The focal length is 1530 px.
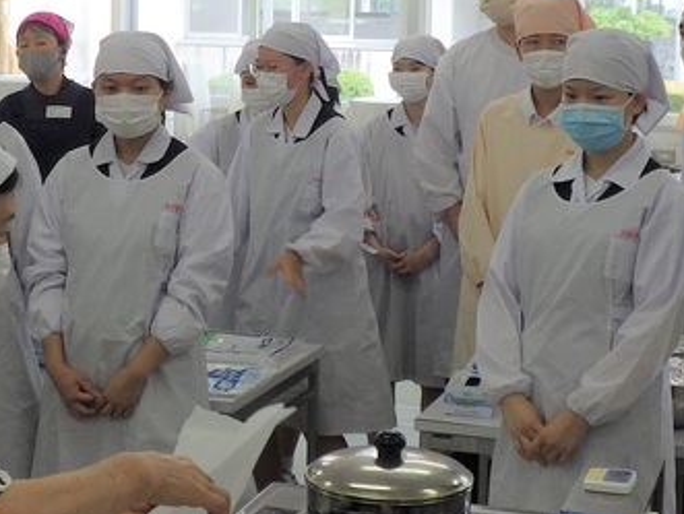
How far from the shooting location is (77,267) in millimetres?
3424

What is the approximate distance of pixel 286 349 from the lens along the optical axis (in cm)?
406

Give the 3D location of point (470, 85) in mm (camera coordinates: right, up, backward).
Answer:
(390, 525, -4759)

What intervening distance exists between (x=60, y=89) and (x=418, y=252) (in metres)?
1.35

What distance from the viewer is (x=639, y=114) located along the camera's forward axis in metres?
3.27

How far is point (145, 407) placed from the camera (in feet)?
11.1

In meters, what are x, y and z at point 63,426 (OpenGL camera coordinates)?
(-0.63, -0.38, -3.43)

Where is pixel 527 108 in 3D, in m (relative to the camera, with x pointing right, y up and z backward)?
(0.51, 0.41, -4.25)

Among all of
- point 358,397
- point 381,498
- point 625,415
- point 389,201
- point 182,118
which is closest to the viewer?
point 381,498

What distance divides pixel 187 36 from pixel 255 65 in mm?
5282

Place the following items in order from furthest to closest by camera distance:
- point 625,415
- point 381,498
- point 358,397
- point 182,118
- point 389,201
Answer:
1. point 182,118
2. point 389,201
3. point 358,397
4. point 625,415
5. point 381,498

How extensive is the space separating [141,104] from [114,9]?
20.9ft

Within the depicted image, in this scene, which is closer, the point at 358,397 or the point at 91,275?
the point at 91,275

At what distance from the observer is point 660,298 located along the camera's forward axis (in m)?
2.93

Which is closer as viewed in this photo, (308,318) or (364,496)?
(364,496)

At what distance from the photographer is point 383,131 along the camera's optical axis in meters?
5.31

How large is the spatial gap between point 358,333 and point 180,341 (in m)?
1.15

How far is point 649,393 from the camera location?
2.99 meters

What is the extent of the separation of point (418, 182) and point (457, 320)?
589 mm

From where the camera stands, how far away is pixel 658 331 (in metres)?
2.91

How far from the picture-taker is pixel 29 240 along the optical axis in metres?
3.48

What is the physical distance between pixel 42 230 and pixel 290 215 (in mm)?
1135

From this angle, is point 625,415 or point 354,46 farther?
point 354,46
